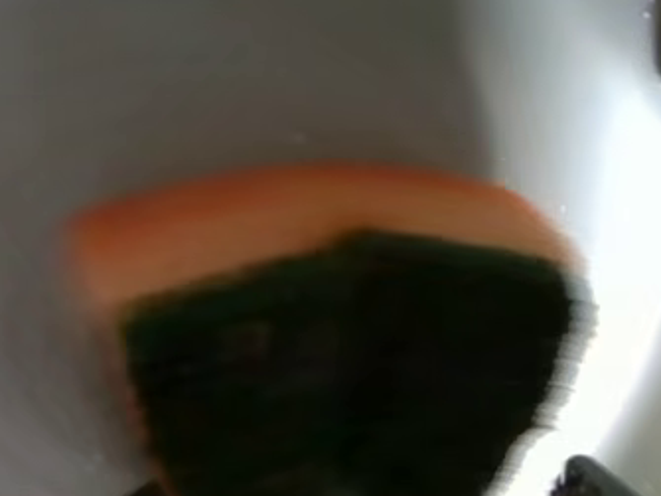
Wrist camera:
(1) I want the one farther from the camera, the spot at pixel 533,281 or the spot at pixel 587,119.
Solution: the spot at pixel 587,119
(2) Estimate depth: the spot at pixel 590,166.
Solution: about 9.7 centimeters
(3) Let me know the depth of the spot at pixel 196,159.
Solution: about 8.3 centimeters
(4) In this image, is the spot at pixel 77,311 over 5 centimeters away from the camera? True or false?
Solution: true
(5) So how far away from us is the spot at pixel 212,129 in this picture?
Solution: about 8.2 centimeters
